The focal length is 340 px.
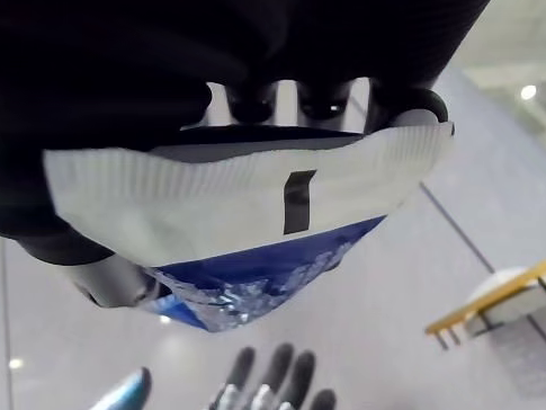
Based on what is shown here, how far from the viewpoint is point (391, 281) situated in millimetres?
884

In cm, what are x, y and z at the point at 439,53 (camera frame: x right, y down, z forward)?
(4.1, -3.7, 8.3)

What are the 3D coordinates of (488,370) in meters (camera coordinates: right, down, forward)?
(0.431, 0.330, 0.652)

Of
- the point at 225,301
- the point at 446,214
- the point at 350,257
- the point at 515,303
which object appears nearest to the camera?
the point at 225,301

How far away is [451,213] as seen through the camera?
68.9 cm

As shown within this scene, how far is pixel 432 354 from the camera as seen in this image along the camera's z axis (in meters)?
0.79

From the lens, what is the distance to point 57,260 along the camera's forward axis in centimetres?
8.1

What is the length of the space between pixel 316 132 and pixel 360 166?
0.040 ft

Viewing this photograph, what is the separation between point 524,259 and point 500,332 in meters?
0.16

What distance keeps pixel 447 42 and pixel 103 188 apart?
0.265ft

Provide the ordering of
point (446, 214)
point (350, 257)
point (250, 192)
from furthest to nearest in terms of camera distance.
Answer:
point (350, 257), point (446, 214), point (250, 192)

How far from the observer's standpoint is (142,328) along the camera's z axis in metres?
1.07

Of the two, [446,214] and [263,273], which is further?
[446,214]

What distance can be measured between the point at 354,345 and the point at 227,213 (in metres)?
1.17

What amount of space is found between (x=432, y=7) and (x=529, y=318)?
0.68 m

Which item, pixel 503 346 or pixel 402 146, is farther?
pixel 503 346

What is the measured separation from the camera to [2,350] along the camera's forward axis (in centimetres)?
91.4

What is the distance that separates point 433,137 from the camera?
0.249ft

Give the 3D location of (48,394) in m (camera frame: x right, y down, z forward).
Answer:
(-0.582, 0.495, 0.898)

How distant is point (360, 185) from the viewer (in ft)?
0.24

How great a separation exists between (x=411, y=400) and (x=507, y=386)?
350mm

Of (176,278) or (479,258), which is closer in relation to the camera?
(176,278)

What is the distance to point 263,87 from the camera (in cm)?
11.2
